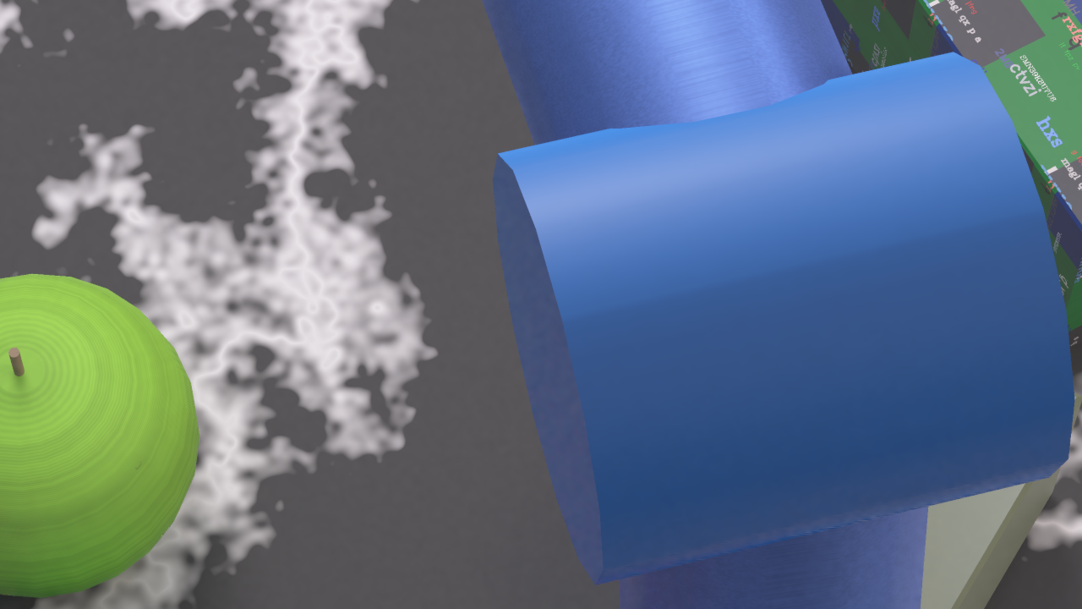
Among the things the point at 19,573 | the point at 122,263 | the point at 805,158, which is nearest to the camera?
the point at 805,158

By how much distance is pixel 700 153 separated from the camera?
490 millimetres

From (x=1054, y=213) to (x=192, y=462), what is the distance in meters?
0.215

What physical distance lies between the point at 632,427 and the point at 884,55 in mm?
495

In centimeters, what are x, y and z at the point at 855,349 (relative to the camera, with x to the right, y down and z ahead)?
(4.0, 0.6, 48.0)

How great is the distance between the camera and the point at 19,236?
3.162 ft

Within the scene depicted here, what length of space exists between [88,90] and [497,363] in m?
0.133

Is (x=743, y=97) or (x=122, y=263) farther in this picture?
(x=122, y=263)

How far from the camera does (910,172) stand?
19.11 inches

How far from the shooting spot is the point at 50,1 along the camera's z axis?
99.5cm

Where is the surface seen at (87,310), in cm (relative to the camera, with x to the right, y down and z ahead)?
(-10.7, 0.1, 88.2)

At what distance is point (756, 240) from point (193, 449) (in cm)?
42.9

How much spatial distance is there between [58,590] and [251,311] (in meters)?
0.101

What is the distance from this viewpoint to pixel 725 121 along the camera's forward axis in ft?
1.627

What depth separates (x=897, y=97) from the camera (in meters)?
0.495

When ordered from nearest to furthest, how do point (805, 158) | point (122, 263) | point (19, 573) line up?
1. point (805, 158)
2. point (19, 573)
3. point (122, 263)

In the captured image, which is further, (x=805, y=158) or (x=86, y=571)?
(x=86, y=571)

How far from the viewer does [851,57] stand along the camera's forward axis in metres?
0.984

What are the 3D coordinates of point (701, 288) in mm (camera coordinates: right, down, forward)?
(20, -2, 478)

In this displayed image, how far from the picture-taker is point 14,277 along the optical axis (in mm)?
893

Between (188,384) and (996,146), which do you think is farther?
(188,384)

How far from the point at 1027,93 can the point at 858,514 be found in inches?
16.59

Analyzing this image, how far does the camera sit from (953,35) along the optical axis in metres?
0.916
